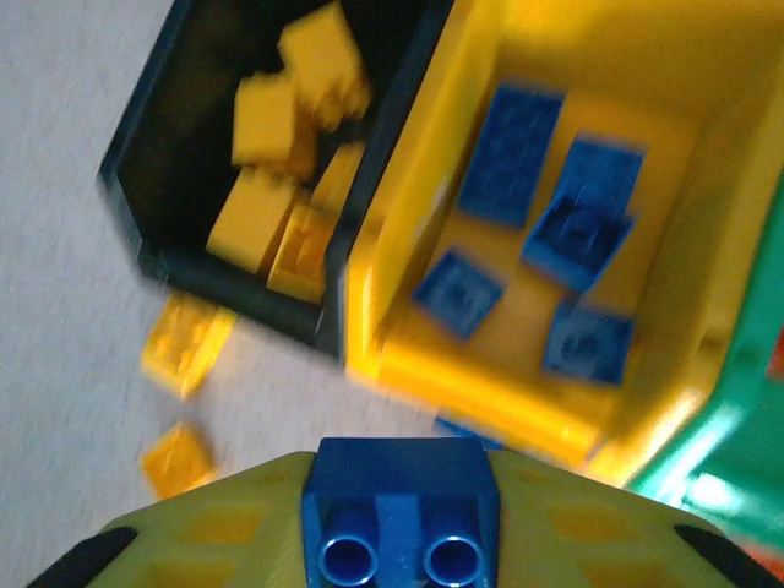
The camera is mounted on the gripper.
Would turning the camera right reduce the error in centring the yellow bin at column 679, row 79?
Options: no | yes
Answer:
yes
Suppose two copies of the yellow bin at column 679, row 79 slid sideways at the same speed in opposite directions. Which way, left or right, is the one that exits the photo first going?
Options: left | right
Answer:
right
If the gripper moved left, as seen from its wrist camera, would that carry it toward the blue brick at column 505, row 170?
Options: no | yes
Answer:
no
